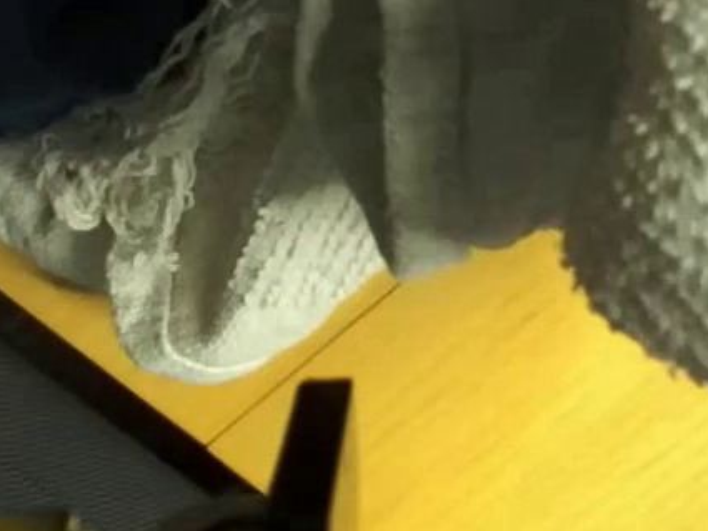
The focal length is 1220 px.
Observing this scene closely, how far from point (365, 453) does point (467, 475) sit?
0.034 metres

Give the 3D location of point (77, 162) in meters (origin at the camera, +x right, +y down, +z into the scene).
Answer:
(-0.068, -0.026, 0.313)

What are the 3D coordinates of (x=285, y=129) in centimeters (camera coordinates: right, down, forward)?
(-1.5, -3.1, 27.9)

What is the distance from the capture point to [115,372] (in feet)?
1.201

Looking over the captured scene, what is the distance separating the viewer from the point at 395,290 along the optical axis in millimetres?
361

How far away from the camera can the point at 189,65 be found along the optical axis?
28.4cm

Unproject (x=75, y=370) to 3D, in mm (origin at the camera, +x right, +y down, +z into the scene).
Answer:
(-82, 31, 374)

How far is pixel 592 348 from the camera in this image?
37.4 centimetres

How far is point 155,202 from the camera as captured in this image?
0.307 m

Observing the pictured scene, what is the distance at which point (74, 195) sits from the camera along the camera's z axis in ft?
1.040

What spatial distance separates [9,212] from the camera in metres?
0.330

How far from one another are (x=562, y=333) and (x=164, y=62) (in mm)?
153

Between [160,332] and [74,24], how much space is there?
0.276 ft

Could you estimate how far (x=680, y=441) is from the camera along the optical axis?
39.1 cm

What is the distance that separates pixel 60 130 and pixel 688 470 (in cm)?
22.5

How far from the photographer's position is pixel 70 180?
31.6 centimetres
